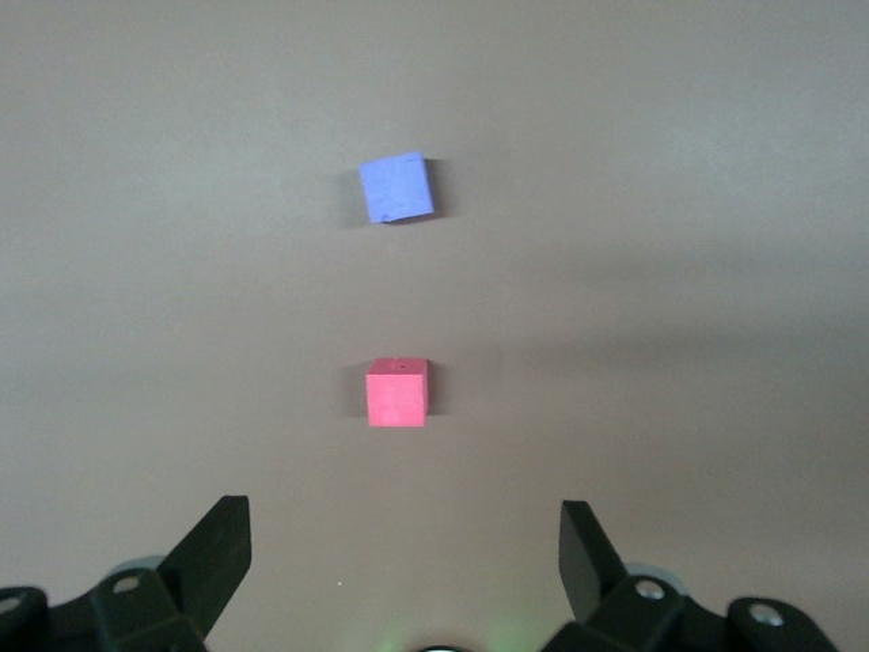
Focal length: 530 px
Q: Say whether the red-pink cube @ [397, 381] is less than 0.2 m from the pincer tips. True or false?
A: false
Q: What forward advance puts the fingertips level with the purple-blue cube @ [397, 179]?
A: 0.364 m
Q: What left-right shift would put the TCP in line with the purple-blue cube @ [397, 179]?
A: 0.031 m left
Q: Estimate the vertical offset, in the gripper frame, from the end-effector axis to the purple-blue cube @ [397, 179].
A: 0.179 m up
